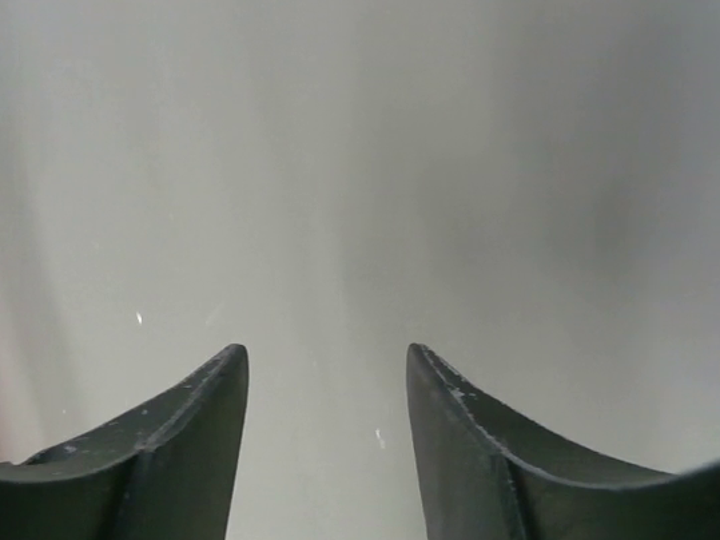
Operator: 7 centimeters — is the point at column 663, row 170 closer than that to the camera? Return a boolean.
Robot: false
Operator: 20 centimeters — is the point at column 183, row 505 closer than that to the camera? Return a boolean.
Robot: true
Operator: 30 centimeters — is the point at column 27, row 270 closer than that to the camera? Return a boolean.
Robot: false
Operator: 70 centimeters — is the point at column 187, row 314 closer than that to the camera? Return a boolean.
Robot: true
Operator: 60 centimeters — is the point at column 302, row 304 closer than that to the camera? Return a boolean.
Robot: true
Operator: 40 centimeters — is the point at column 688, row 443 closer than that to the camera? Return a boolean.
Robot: true
